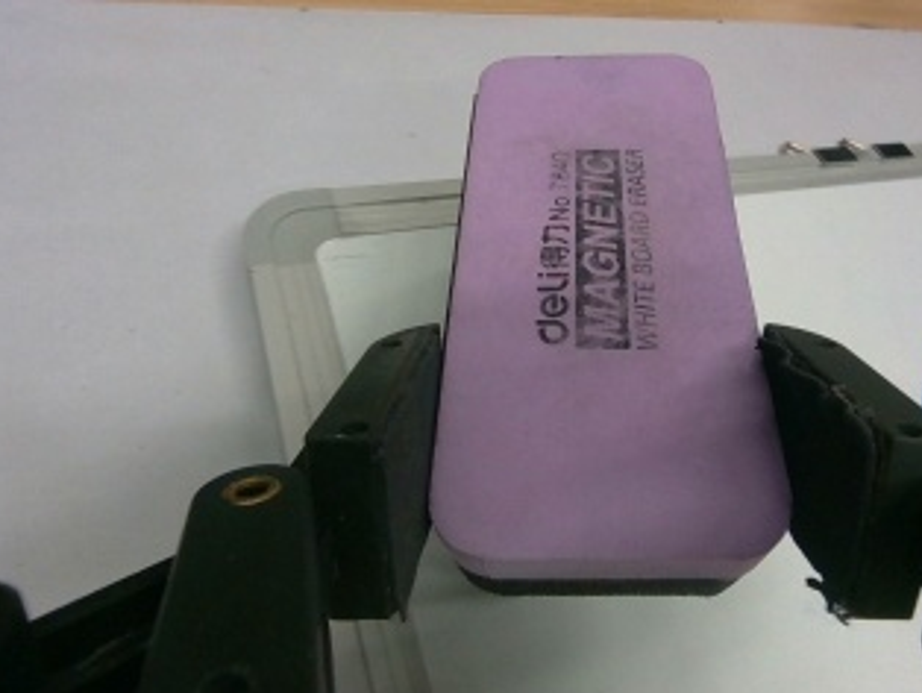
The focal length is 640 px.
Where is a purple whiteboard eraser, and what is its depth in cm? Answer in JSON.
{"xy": [612, 491], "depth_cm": 8.1}
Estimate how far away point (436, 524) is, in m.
0.080
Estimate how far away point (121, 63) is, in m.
0.207
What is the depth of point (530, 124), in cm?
11.6
